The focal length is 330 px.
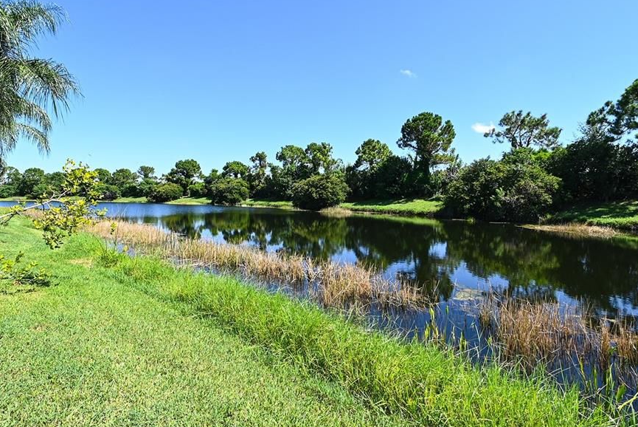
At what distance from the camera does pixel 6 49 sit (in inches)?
420

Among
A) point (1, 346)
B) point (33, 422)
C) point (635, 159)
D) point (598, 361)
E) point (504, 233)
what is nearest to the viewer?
point (33, 422)

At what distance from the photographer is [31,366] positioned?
4121 millimetres

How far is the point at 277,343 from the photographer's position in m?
5.44

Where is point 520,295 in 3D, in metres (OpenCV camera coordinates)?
(6.85, 2.78, 11.51)

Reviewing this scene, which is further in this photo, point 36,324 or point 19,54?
point 19,54

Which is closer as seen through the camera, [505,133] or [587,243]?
[587,243]

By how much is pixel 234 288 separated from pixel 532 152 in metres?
61.1

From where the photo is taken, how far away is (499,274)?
14.7 metres

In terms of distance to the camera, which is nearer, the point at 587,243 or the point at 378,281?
the point at 378,281

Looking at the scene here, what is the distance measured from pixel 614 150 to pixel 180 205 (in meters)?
78.5

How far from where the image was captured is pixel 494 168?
42.1 meters

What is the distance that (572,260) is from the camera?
1758 centimetres

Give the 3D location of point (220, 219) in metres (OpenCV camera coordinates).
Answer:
(-12.27, 0.63, 41.39)

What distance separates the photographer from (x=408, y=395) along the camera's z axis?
13.6 ft

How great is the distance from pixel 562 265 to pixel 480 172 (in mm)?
29782

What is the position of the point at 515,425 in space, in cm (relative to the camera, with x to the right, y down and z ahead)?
(202, 216, 352)

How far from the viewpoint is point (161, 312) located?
21.8 ft

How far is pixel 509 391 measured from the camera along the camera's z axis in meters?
3.95

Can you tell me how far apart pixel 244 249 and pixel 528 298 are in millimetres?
11056

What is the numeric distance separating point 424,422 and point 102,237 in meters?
20.5

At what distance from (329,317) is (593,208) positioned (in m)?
40.9

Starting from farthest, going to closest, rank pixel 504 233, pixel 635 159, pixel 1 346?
pixel 635 159
pixel 504 233
pixel 1 346
